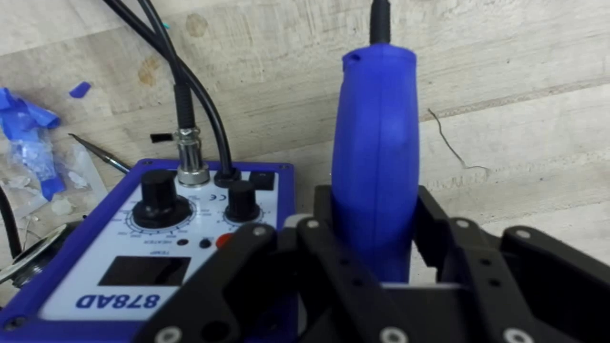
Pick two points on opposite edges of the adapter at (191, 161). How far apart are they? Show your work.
Physical size ≈ 3.3 cm
Endpoints: (188, 128), (194, 186)
Size in the image = √((194 - 188)² + (186 - 128)²) = 58 px
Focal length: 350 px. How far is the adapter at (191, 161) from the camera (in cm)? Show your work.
Depth = focal length × physical size / size in the image = 350 × 3.3 / 58 = 19.9 cm
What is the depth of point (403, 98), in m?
0.138
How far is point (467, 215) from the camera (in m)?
0.261
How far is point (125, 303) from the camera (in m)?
0.129
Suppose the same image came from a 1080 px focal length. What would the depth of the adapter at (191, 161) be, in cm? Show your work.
Depth = focal length × physical size / size in the image = 1080 × 3.3 / 58 = 61.4 cm
